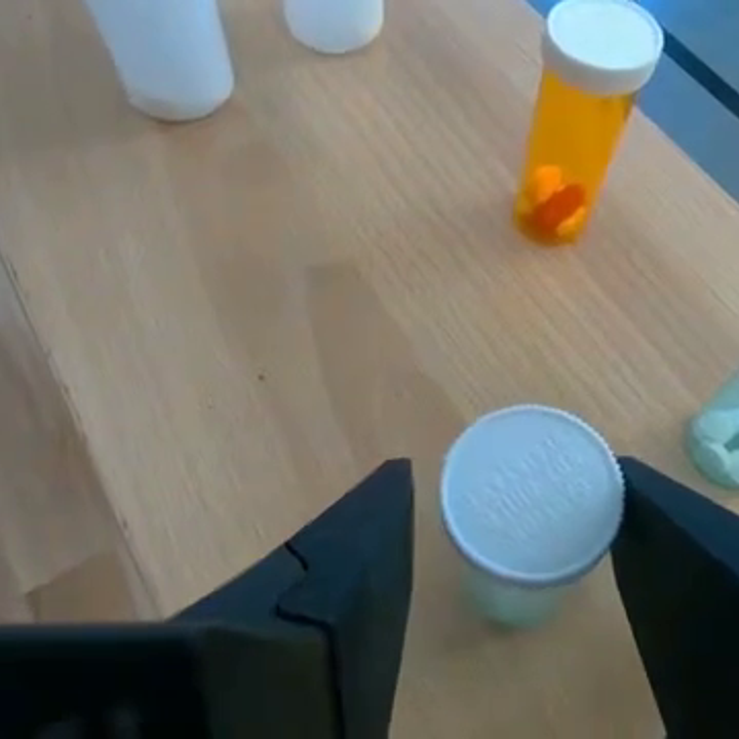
### Gripper needs to face the yellow medicine bottle near x=600, y=31. What's the shift across and up/down? Measure in centimeters. A rough figure will do.
Shift 2 cm to the right and 7 cm up.

### Are my fingertips within 3 cm of the white cap near x=532, y=485?
Yep.

### What's the forward offset of the yellow medicine bottle near x=600, y=31 from the fingertips along the tool axis? Measure in centimeters. A rough figure will do.
Approx. 7 cm.

